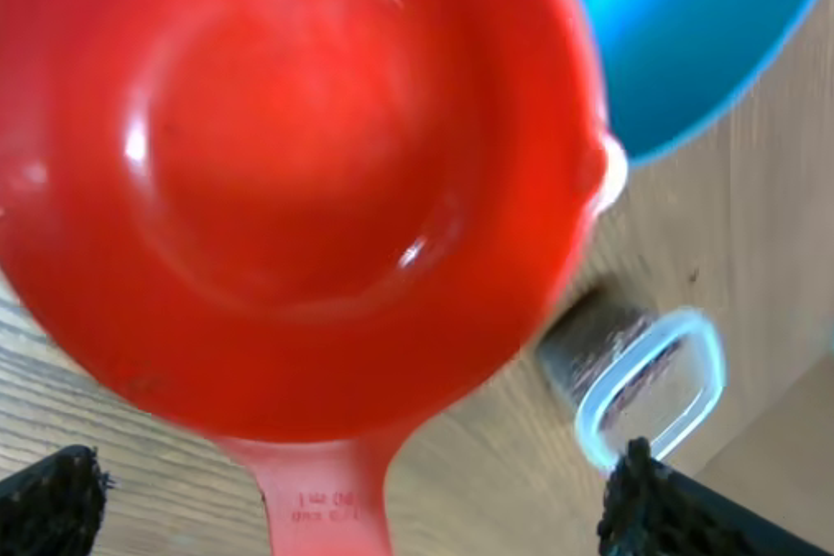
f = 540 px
For the fingers to line up with the red scoop seen at [280, 189], the hand should shift 3.1 centimetres to the left.
The axial distance from the jaws to the red scoop seen at [280, 189] is 12.8 centimetres.
